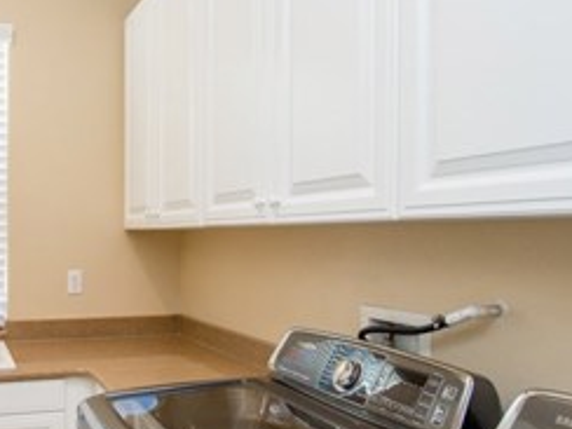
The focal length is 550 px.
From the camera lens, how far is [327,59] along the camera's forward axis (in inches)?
52.4

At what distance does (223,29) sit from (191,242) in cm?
113

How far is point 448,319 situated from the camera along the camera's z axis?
1.37 m

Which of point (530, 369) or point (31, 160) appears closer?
point (530, 369)

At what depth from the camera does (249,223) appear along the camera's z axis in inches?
62.8

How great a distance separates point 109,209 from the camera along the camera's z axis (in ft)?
8.14

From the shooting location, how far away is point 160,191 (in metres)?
2.10

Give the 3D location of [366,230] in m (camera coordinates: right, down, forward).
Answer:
(0.19, 0.05, 1.70)

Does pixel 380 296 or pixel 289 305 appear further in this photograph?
pixel 289 305

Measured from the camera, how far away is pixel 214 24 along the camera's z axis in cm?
177

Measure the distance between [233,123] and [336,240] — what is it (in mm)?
474

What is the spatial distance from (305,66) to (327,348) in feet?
2.21

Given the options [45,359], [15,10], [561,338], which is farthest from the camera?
[15,10]

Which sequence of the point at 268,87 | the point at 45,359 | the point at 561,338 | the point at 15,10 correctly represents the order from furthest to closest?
the point at 15,10
the point at 45,359
the point at 268,87
the point at 561,338

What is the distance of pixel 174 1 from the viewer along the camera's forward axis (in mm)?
2011

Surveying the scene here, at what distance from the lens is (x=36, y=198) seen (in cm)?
230

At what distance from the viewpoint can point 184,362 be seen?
2.10m

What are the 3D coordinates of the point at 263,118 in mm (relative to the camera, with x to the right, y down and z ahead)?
(-82, -249, 1524)

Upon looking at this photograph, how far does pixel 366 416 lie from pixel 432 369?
166 millimetres

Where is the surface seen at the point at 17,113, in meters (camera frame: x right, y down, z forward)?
(-1.20, -0.46, 2.27)

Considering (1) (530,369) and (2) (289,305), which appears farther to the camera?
(2) (289,305)

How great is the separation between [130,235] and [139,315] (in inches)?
15.2

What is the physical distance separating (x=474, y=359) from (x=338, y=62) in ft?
2.39
